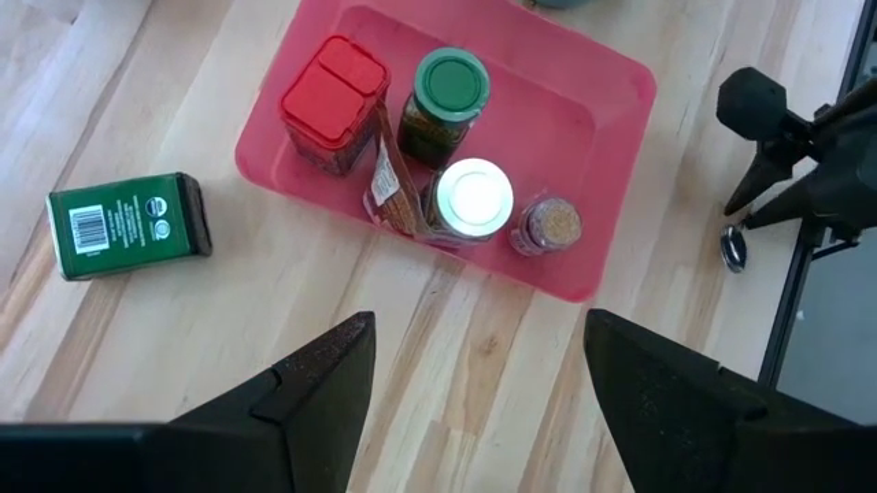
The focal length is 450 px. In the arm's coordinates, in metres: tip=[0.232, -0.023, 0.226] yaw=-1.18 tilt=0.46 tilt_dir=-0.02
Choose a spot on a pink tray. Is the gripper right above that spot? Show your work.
Pink tray: at (558, 129)
Where the gripper would land: (397, 296)
Offset right in the picture ≈ 0.136 m
Offset up in the picture ≈ 0.142 m
Picture right, in the arm's axes = (cos(yaw), sin(yaw)) = (cos(-1.18), sin(-1.18)) = (0.381, -0.925)
Picture up, in the arm's axes = (-sin(yaw), cos(yaw)) = (0.925, 0.381)
Move = offset right · picture right + offset up · picture up = 0.136 · (0.381, -0.925) + 0.142 · (0.925, 0.381) = (0.183, -0.072) m
New position = tip + move = (0.232, -0.023) + (0.183, -0.072) = (0.415, -0.095) m
Distance to move = √(0.183² + (-0.072)²) = 0.197 m
Lined up (within 0.02 m)? 0.197 ≥ 0.02, so no
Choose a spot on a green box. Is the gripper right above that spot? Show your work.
Green box: at (129, 225)
Where the gripper would land: (397, 296)
Offset right in the picture ≈ -0.177 m
Offset up in the picture ≈ 0.048 m
Picture right, in the arm's axes = (cos(yaw), sin(yaw)) = (cos(-1.18), sin(-1.18)) = (0.381, -0.925)
Picture up, in the arm's axes = (-sin(yaw), cos(yaw)) = (0.925, 0.381)
Move = offset right · picture right + offset up · picture up = -0.177 · (0.381, -0.925) + 0.048 · (0.925, 0.381) = (-0.023, 0.182) m
New position = tip + move = (0.232, -0.023) + (-0.023, 0.182) = (0.209, 0.159) m
Distance to move = √((-0.023)² + 0.182²) = 0.183 m
Lined up (within 0.02 m)? 0.183 ≥ 0.02, so no
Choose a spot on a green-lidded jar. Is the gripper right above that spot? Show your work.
Green-lidded jar: at (446, 103)
Where the gripper would land: (397, 296)
Offset right in the picture ≈ 0.017 m
Offset up in the picture ≈ 0.112 m
Picture right, in the arm's axes = (cos(yaw), sin(yaw)) = (cos(-1.18), sin(-1.18)) = (0.381, -0.925)
Picture up, in the arm's axes = (-sin(yaw), cos(yaw)) = (0.925, 0.381)
Move = offset right · picture right + offset up · picture up = 0.017 · (0.381, -0.925) + 0.112 · (0.925, 0.381) = (0.110, 0.027) m
New position = tip + move = (0.232, -0.023) + (0.110, 0.027) = (0.342, 0.004) m
Distance to move = √(0.110² + 0.027²) = 0.113 m
Lined up (within 0.02 m)? 0.113 ≥ 0.02, so no
